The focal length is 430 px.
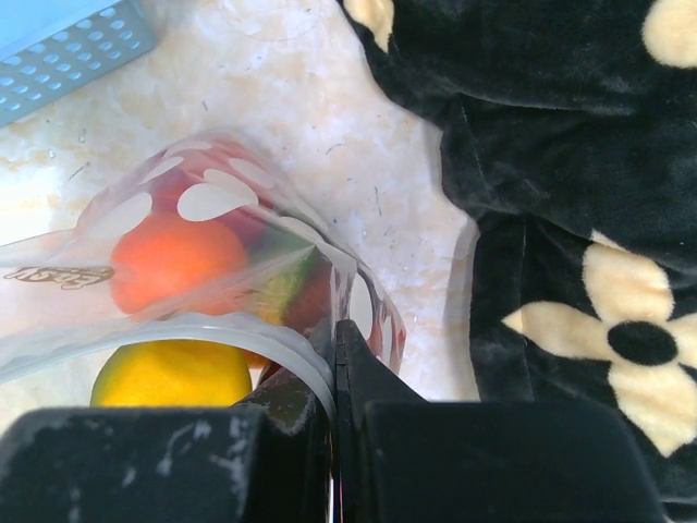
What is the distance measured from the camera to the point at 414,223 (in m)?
0.358

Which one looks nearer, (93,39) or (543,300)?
(93,39)

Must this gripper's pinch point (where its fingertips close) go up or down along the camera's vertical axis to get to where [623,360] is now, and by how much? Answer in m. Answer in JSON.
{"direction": "down", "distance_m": 0.040}

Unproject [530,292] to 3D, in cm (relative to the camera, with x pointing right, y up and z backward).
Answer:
(13.4, -2.0, -31.2)

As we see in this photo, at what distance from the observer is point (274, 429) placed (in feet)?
0.119

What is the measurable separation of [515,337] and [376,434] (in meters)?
0.311

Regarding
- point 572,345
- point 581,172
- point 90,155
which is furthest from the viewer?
point 90,155

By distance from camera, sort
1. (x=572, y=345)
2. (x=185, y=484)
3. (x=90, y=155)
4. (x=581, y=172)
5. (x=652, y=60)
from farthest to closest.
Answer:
1. (x=90, y=155)
2. (x=572, y=345)
3. (x=581, y=172)
4. (x=652, y=60)
5. (x=185, y=484)

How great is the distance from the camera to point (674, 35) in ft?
0.648

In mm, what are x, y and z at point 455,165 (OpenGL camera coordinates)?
(81, 76, -322)

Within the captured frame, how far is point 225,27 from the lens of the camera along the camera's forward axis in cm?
32.2

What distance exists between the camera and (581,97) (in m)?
0.233

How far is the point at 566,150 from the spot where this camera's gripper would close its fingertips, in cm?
18.9

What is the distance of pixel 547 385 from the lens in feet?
1.019

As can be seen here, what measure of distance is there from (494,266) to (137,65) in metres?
0.308

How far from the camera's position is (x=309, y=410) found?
72mm

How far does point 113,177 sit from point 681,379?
401mm

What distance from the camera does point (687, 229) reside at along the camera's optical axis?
22.7 cm

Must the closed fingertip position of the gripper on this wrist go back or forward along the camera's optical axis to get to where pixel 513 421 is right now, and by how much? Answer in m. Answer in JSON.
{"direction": "back", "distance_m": 0.116}

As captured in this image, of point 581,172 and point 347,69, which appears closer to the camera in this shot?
point 581,172

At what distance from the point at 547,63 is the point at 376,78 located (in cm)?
13.6

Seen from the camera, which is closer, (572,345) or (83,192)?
(572,345)

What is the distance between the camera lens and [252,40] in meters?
0.326

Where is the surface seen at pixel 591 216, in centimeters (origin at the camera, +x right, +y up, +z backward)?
(14.5, 2.9, -25.2)

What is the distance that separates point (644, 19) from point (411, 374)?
28.1cm

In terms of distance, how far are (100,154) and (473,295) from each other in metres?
0.303

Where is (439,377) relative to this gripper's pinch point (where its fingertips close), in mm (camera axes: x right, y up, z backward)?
(83, -77, -222)
